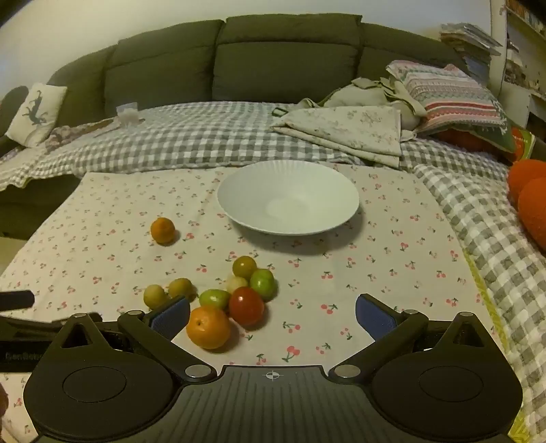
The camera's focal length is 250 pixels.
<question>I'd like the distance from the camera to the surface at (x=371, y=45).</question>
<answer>Around 30.5in.</answer>
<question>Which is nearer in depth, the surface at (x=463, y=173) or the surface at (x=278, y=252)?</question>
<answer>The surface at (x=278, y=252).</answer>
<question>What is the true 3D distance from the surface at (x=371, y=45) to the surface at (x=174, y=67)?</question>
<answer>Around 33.2in.</answer>
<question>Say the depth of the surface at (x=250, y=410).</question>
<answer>Around 1.7in.</answer>
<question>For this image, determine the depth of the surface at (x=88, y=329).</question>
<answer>Around 2.6in.</answer>
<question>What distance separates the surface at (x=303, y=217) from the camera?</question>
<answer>Around 15.2in.</answer>
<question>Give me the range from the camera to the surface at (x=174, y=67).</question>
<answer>Around 34.2in.</answer>
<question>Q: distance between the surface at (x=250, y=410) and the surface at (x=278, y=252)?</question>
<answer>Around 11.3in.</answer>
